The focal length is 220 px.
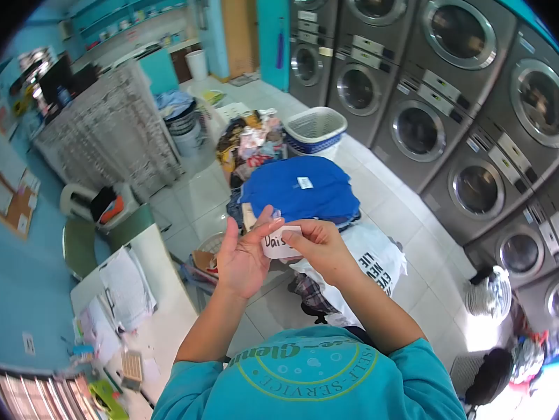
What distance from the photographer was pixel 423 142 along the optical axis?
1496mm

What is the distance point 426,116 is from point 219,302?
1.89m

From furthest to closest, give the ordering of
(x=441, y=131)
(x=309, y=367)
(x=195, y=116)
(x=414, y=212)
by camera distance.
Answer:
(x=195, y=116)
(x=414, y=212)
(x=441, y=131)
(x=309, y=367)

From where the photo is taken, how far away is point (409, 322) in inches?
10.84

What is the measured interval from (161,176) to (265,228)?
6.138 feet

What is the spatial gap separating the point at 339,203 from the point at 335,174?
19.9cm

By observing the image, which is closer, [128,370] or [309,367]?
[309,367]

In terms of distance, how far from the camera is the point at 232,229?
0.30 meters

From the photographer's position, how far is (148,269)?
736 mm

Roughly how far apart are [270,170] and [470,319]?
206.8cm

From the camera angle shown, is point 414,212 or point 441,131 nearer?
point 441,131

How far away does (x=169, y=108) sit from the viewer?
5.390 ft

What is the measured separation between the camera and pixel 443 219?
1532mm

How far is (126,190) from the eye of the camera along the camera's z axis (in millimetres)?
1389

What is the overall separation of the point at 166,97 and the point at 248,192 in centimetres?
135.6

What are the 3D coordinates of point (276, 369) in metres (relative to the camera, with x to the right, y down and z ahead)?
(-0.006, 0.212, 0.229)

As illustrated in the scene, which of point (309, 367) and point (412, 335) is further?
point (412, 335)

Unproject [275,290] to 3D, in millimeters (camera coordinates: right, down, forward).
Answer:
(-31, 565, 1430)

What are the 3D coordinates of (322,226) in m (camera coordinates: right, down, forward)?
(0.061, 0.023, 0.300)

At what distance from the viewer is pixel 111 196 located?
139.8 centimetres

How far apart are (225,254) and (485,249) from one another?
2.12 meters

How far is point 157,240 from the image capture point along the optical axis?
2.648 feet

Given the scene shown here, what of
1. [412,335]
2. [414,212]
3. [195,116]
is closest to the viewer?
[412,335]
